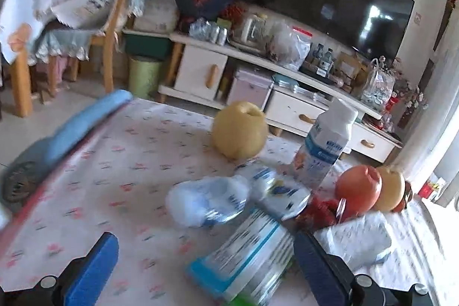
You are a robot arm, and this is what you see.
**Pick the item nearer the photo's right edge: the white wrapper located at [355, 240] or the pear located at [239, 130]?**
the white wrapper

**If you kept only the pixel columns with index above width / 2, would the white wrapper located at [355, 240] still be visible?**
yes

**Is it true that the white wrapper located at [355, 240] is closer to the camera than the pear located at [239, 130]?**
yes

